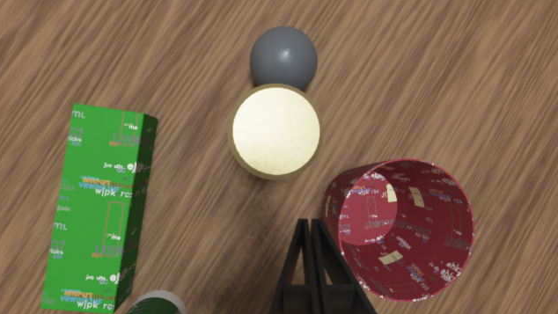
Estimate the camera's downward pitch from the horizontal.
84 deg
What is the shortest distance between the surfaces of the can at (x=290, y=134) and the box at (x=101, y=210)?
0.082 m
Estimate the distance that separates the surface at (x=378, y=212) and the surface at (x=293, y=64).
0.188 m
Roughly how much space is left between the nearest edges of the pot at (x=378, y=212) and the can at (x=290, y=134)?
0.040 m
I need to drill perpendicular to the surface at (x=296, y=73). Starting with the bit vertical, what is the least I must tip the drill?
37 deg
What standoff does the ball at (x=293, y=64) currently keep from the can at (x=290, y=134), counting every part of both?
0.010 m
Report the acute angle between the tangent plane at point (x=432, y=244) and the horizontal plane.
83 deg
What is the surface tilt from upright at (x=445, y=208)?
7 deg
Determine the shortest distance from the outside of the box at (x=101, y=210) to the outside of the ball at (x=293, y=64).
0.106 m
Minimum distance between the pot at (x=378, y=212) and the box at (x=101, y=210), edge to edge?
0.179 m
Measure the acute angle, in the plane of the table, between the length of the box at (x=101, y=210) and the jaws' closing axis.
82 deg
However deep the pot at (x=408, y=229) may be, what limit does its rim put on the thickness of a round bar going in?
0.108 m
